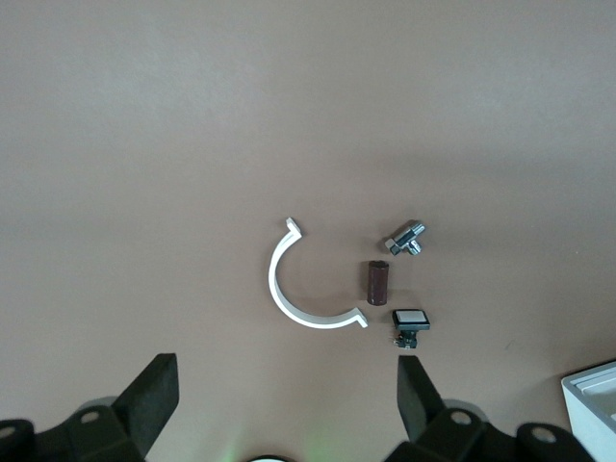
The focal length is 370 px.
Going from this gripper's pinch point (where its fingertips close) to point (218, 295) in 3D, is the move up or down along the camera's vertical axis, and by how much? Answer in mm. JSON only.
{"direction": "down", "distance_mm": 29}

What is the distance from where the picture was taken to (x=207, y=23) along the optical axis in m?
0.457

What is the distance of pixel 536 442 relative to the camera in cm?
9.4

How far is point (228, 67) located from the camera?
0.473 metres

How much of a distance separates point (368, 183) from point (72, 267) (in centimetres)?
45.2

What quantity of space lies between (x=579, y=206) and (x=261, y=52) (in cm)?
49.3

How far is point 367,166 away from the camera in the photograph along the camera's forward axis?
1.680 ft

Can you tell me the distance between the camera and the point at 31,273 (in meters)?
0.553

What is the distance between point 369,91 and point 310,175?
0.133 metres

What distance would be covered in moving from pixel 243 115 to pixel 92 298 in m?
0.362

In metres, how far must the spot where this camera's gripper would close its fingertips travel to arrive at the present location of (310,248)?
0.385

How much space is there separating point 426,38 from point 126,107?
1.299 ft

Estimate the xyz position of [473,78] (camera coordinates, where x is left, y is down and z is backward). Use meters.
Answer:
(-0.210, -0.203, -0.479)

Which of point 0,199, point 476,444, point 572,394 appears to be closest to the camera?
point 476,444

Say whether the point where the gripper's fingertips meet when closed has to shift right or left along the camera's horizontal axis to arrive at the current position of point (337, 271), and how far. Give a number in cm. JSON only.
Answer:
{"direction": "right", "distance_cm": 5.0}

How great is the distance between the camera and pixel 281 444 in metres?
0.656

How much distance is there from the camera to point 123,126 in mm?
493

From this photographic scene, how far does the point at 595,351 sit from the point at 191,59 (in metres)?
0.759

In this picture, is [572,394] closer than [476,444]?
No

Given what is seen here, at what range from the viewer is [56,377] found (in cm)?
60.8

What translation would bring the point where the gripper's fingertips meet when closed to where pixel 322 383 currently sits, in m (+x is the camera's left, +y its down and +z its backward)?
(-0.030, 0.185, -0.454)

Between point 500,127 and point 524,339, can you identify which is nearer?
point 500,127

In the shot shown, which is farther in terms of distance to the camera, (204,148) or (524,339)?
(524,339)

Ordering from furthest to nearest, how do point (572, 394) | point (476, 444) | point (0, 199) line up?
point (572, 394) → point (0, 199) → point (476, 444)

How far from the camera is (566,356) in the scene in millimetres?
610

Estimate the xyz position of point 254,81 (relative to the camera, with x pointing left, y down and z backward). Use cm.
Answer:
(7.3, -19.8, -47.8)

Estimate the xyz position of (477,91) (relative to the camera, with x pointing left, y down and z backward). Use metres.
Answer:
(-0.218, -0.187, -0.485)
